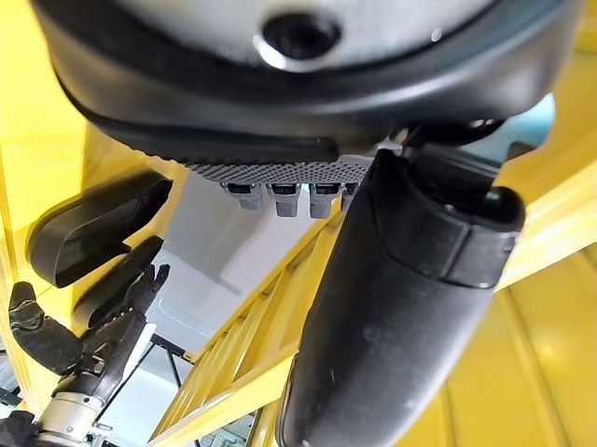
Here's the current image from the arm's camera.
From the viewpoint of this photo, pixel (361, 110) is 0.052m away.
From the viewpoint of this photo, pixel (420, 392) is 0.073m away.
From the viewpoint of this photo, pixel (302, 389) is 0.090m away.
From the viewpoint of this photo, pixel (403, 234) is 0.059m away.
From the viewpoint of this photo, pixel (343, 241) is 0.073m away.
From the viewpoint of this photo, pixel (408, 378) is 0.072m away.
